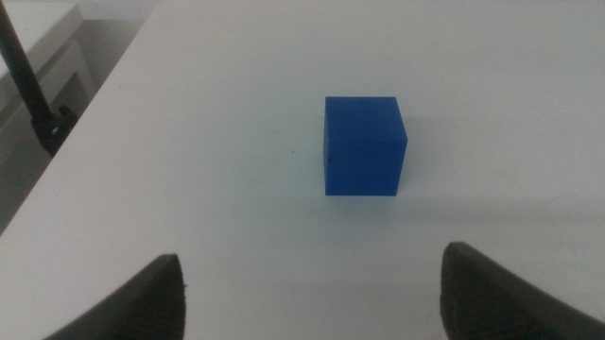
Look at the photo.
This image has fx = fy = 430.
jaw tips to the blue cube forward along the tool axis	0.150 m
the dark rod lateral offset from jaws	Left by 0.276 m
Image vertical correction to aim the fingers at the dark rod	Up
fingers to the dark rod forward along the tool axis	0.323 m
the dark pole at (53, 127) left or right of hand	Left
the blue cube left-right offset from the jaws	Right by 0.033 m
